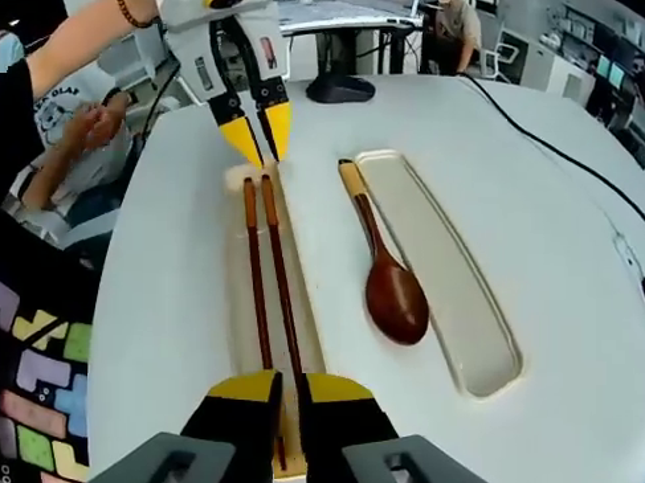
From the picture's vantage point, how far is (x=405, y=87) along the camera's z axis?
401mm

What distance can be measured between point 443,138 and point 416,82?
7.76 inches

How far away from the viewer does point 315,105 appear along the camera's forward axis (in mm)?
354

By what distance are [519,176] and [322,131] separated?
244 millimetres

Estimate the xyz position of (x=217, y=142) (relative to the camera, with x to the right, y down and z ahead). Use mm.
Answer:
(-124, -121, 306)

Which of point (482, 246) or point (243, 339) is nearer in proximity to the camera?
point (243, 339)

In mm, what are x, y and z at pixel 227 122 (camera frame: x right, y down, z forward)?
(-66, -85, 177)

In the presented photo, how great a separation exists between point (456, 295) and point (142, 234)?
26.8cm

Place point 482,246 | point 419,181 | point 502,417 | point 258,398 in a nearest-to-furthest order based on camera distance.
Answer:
point 258,398, point 502,417, point 482,246, point 419,181

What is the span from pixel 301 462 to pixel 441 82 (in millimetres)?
577

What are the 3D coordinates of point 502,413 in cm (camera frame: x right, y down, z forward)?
(11.9, 10.7, 12.6)

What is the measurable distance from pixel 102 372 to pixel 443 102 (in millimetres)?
525

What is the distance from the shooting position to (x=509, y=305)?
6.79 inches

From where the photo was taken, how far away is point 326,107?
0.35 m

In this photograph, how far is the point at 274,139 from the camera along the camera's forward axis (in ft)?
0.66

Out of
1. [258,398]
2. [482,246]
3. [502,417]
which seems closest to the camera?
[258,398]

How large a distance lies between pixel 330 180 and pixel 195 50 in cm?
16.1

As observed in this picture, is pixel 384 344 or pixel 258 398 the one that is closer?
pixel 258 398

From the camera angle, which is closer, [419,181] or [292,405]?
[292,405]

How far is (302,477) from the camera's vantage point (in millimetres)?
111

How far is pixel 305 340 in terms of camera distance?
16.4cm

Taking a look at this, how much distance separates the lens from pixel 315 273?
0.19 metres

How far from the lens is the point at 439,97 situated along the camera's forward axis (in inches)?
15.12
